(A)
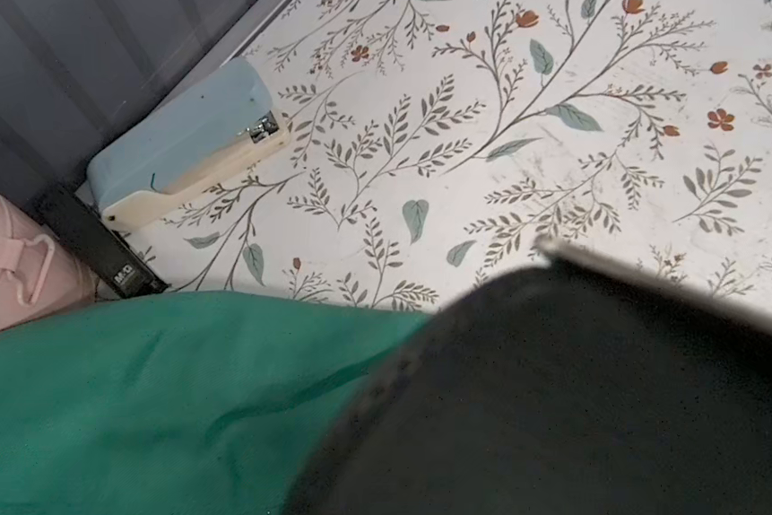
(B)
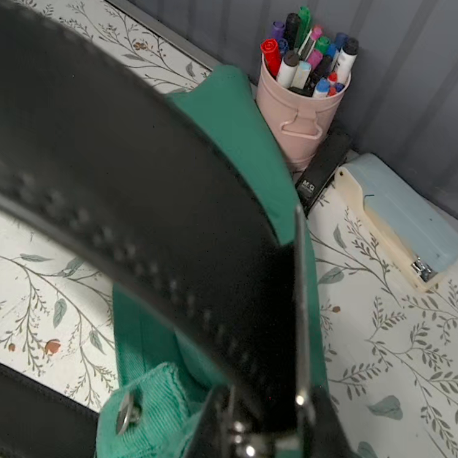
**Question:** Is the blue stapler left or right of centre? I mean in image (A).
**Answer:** left

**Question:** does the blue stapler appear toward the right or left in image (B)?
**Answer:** right

